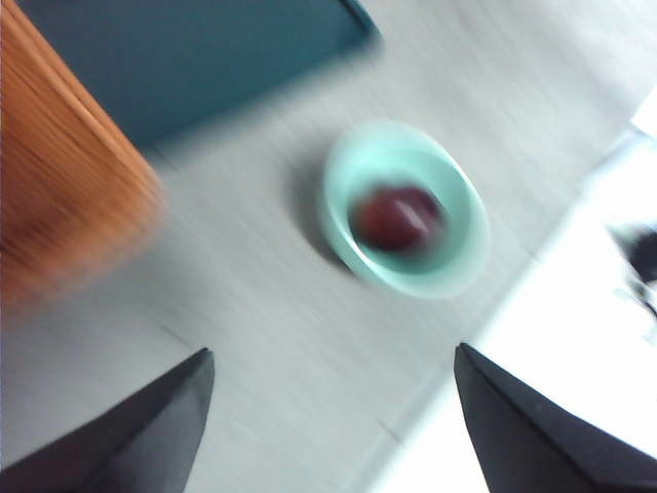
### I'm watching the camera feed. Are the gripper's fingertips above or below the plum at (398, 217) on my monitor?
below

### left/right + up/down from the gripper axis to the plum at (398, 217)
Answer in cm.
4 cm to the right, then 2 cm down

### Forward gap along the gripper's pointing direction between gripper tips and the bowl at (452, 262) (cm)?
21 cm

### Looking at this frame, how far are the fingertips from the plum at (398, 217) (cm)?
20 cm

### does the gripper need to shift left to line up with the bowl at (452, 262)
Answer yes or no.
no

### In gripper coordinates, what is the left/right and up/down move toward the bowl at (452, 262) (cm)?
8 cm to the right, then 6 cm down

